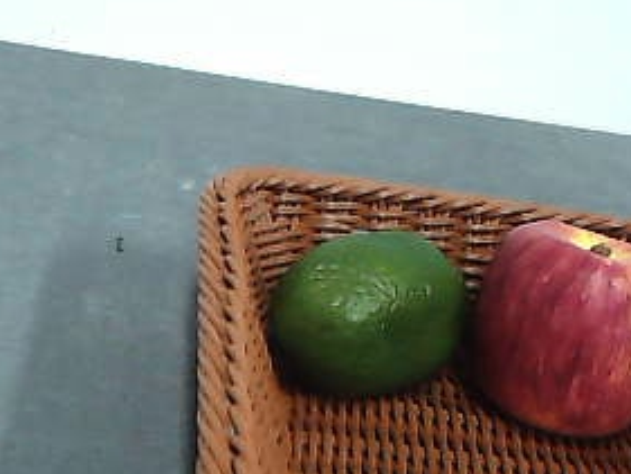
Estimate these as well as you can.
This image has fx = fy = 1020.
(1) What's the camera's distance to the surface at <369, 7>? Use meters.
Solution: 0.720
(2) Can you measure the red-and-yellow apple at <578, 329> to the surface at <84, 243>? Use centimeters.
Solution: 23.2
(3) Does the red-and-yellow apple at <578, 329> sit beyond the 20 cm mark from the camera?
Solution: Yes
